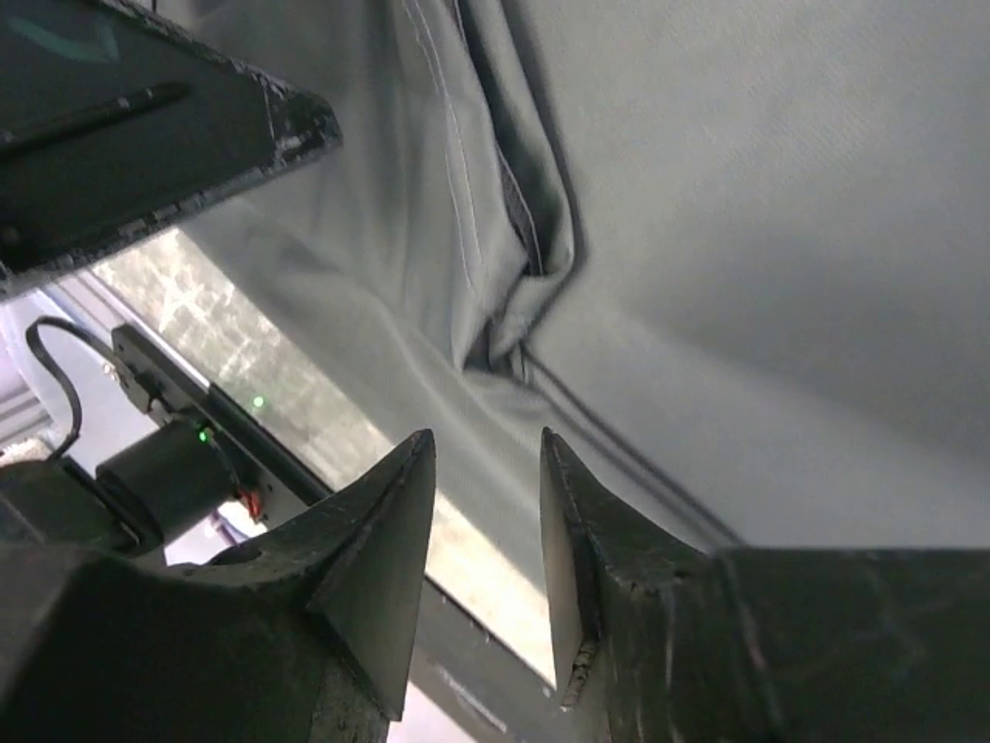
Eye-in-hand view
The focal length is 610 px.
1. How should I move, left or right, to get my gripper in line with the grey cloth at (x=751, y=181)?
right
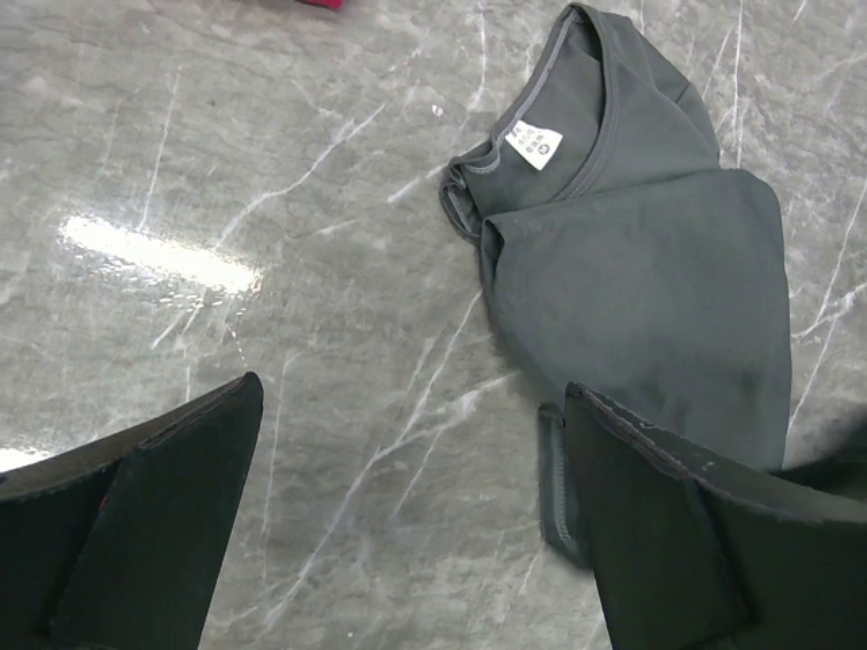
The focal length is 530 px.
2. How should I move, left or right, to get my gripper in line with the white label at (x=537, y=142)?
right
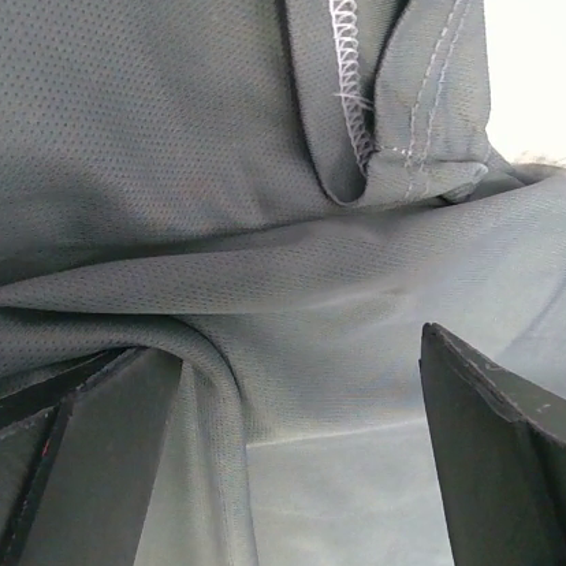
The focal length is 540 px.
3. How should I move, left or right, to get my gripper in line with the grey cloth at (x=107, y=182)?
left
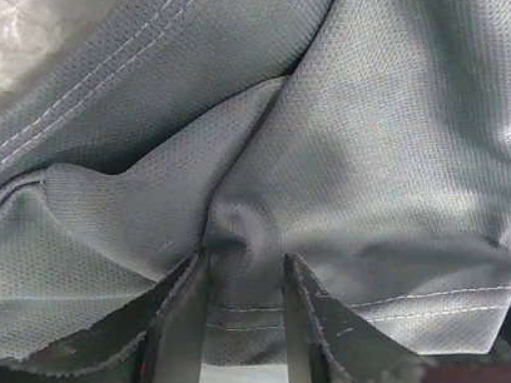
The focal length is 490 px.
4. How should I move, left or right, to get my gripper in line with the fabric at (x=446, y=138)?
right
